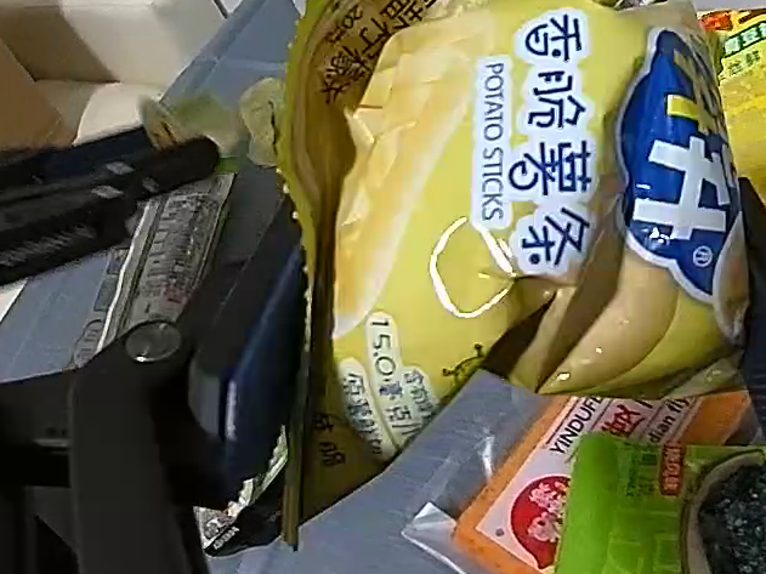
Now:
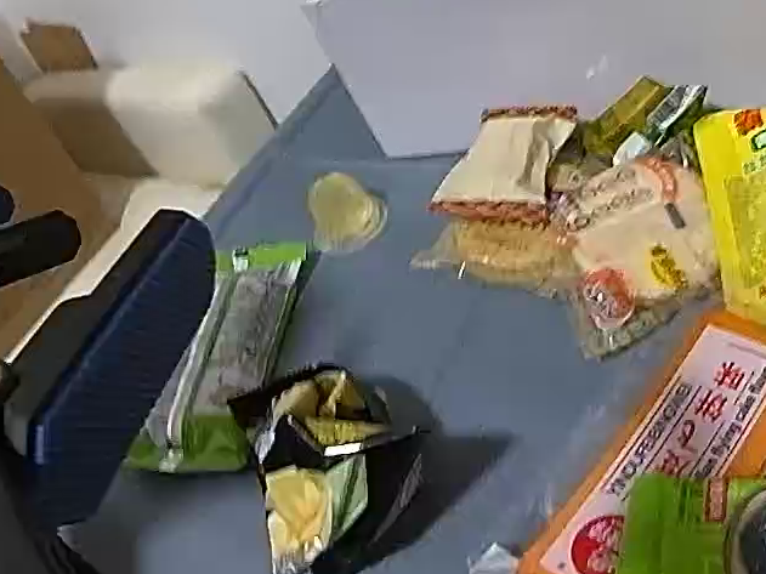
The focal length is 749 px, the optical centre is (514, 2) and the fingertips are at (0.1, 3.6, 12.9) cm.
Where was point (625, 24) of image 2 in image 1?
out of view
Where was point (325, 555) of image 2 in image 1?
[250, 509]
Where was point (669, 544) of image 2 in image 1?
[618, 516]
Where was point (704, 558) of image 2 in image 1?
[657, 535]
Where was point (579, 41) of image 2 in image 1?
out of view
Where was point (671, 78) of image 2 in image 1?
out of view
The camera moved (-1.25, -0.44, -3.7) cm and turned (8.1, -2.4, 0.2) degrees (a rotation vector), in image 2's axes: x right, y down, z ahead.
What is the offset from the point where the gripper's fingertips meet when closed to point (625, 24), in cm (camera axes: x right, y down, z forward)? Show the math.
In image 1: out of view, so can't triangulate
Estimated depth ≈ 36.8 cm
Right of the camera = (x - centre x) · depth / focal length = (625 - 514) · 36.8 / 749 = 5.5 cm
Down from the camera = (y - centre y) · depth / focal length = (24 - 2) · 36.8 / 749 = 1.1 cm
From the fingertips = (right, down, depth) - fingertips = (5.5, 1.1, 36.8) - (0.1, 3.6, 12.9) = (5.4, -2.5, 23.9) cm
If I closed now, would that point be between the fingertips? no
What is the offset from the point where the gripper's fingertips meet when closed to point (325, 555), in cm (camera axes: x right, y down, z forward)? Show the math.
In image 1: (250, 509)
Lens distortion: too large to triangulate
Estimated depth ≈ 21.0 cm
Right of the camera ≈ -6.8 cm
Down from the camera ≈ 20.1 cm
From the fingertips = (right, down, depth) - fingertips = (-6.8, 20.1, 21.0) - (0.1, 3.6, 12.9) = (-6.9, 16.5, 8.1) cm
If I closed now, would that point be between the fingertips? no
